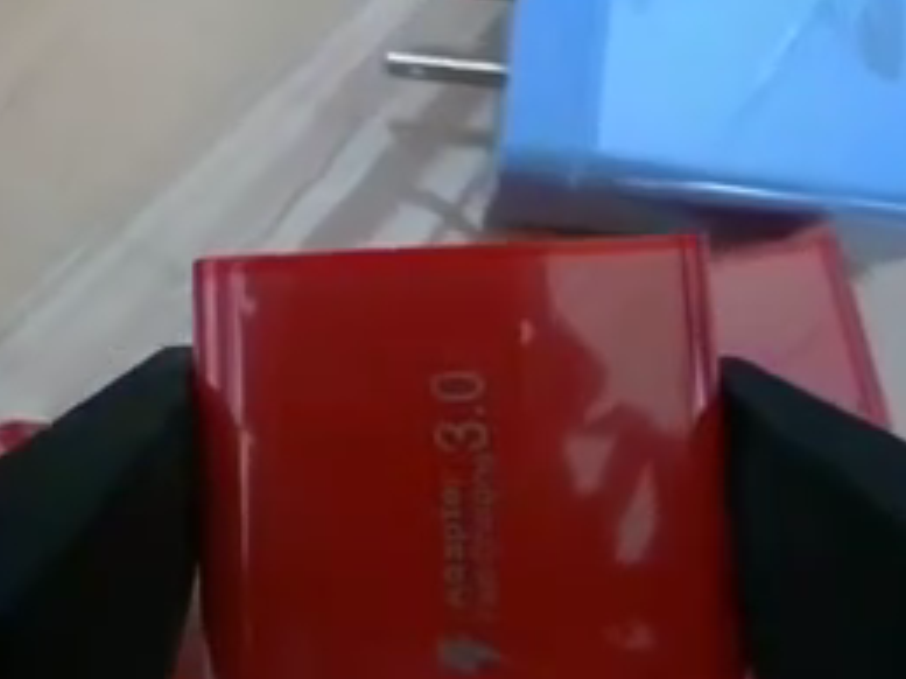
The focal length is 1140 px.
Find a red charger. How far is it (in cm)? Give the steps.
Pixel: (463, 509)
Edge pixels: (202, 532), (727, 528)
Span in pixels = sqrt((727 - 202)**2 + (532 - 528)**2) = 525 px
Physical span ~ 4.3 cm
Depth = focal length * physical span / span in pixels = 1140 * 4.3 / 525 = 9.3 cm
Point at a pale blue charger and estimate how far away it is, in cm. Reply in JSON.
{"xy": [732, 36], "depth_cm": 13.6}
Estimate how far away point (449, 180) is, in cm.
16.3
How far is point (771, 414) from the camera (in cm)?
9.1
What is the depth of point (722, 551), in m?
0.092
